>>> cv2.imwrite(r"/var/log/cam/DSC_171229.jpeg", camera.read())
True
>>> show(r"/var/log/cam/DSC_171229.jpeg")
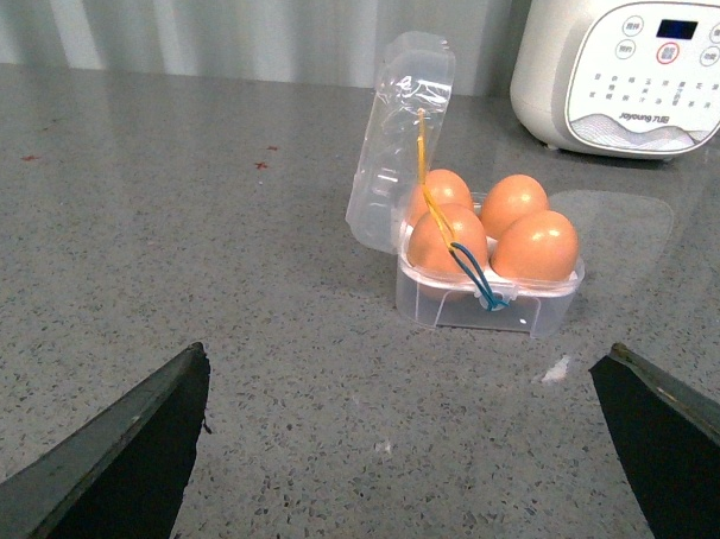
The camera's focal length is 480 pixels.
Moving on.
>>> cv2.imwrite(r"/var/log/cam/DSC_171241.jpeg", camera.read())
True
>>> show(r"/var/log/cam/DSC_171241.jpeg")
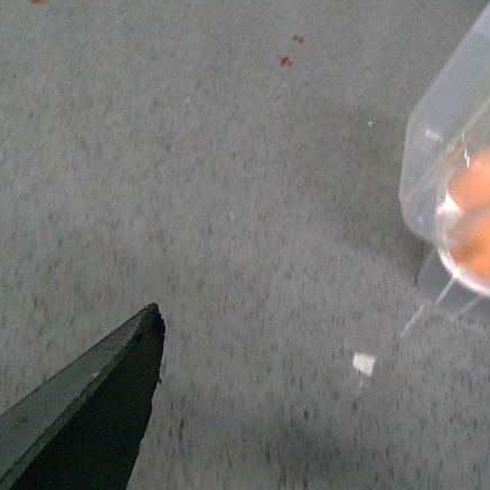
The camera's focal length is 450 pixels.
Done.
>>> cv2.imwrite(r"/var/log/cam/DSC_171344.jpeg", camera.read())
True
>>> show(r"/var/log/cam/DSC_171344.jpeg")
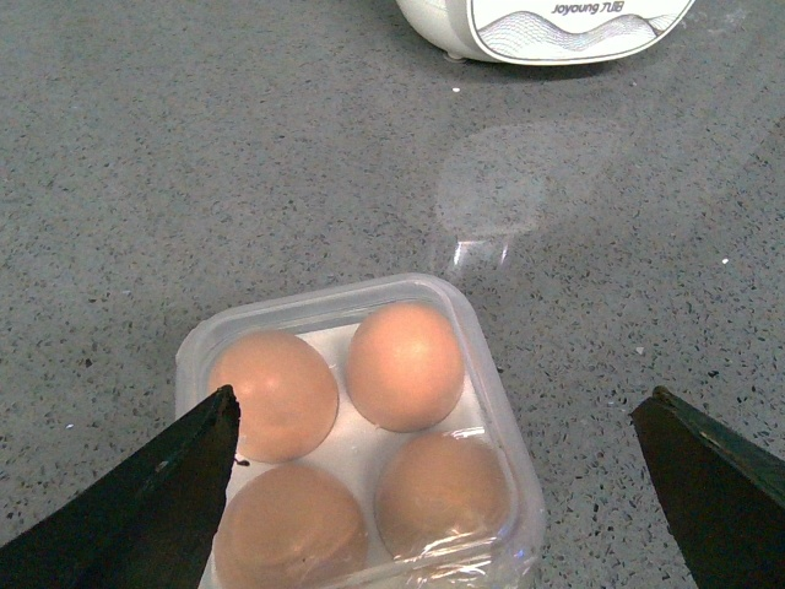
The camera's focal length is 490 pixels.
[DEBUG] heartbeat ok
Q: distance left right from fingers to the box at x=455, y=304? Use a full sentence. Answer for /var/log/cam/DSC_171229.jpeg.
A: Taken left-right from the claw, the box at x=455, y=304 is located 4.1 centimetres to the right.
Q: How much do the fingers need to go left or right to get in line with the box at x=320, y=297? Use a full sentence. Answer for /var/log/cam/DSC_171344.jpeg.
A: The lateral move that lines the hand up with the box at x=320, y=297 is 3.1 centimetres to the left.
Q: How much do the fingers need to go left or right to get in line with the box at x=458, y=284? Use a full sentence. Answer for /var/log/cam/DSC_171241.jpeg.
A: I need to move sideways to line up with the box at x=458, y=284, and the move is 6.6 centimetres to the right.
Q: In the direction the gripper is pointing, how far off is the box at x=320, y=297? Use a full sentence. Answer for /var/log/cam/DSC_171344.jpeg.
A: Projected onto the approach axis, the distance from the fingertips to the box at x=320, y=297 comes to 5.7 centimetres.
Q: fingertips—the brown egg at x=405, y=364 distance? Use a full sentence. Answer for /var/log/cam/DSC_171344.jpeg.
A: Measured from the fingertips, the brown egg at x=405, y=364 is 4.9 centimetres away.
